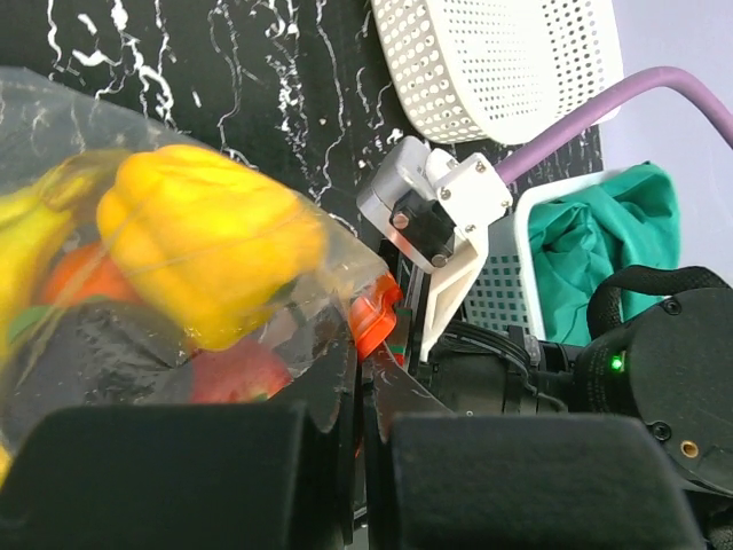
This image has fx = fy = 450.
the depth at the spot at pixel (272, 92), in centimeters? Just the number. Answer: 33.4
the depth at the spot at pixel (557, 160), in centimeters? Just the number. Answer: 61.2
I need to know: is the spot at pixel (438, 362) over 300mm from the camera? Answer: No.
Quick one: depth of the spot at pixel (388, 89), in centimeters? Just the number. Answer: 41.2
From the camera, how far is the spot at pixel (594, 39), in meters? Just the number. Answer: 0.557
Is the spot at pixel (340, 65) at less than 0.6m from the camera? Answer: Yes.
